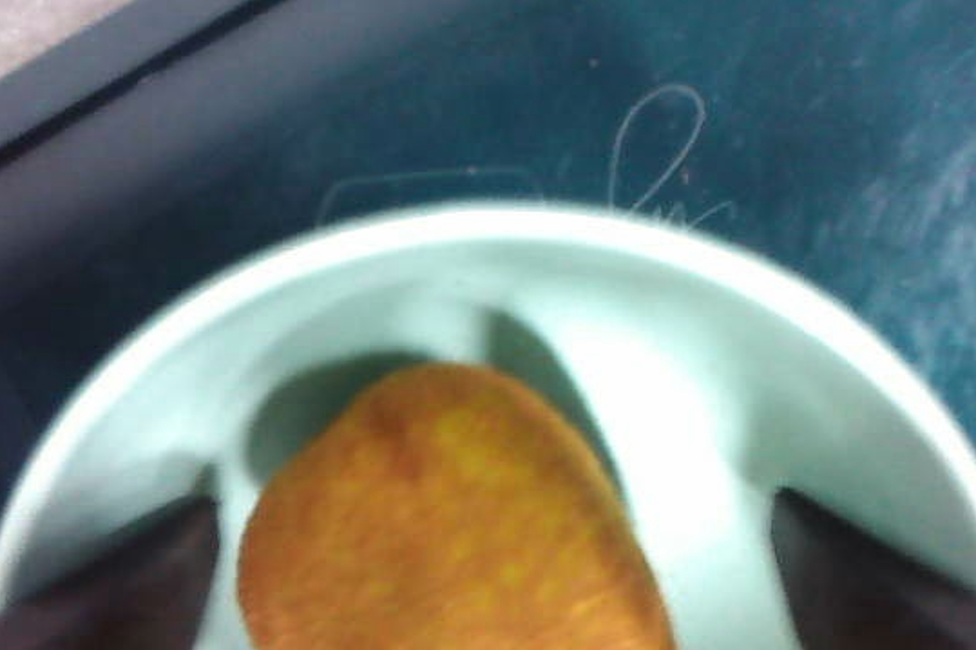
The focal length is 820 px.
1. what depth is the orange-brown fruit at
106 mm
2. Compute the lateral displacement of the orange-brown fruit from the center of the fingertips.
Left: 7 mm
